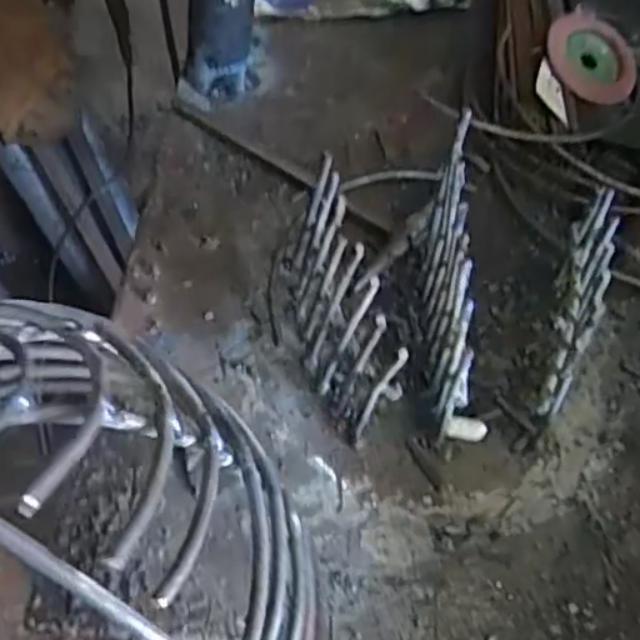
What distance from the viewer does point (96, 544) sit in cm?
36.5

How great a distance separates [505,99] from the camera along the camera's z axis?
1.949 ft

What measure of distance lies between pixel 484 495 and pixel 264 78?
385 mm

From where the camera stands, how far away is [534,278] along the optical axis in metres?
0.516

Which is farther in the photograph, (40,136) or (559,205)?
(40,136)

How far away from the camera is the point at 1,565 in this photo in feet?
4.011

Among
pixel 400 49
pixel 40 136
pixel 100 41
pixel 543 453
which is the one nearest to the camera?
pixel 543 453

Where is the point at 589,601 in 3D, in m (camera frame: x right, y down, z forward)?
(0.138, 0.144, 0.379)

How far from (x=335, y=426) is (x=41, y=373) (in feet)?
0.686

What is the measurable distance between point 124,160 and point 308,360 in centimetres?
104.8

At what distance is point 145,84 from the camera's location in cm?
123.0

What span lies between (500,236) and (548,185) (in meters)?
0.067

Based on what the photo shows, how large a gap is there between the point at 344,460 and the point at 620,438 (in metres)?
0.172

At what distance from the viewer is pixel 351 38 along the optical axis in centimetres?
66.1

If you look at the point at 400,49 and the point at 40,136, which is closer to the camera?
the point at 400,49

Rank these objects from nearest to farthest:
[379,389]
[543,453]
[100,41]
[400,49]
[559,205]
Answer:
[379,389]
[543,453]
[559,205]
[400,49]
[100,41]

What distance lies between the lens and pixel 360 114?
60.1 cm

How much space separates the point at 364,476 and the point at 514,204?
270 millimetres

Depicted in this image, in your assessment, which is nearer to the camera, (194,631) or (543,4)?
(194,631)

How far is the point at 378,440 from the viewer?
16.80 inches

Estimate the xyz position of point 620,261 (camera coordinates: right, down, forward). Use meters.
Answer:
(0.218, -0.042, 0.534)

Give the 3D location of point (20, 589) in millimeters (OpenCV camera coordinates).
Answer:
(-490, 441, 1204)

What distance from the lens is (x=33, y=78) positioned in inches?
40.01
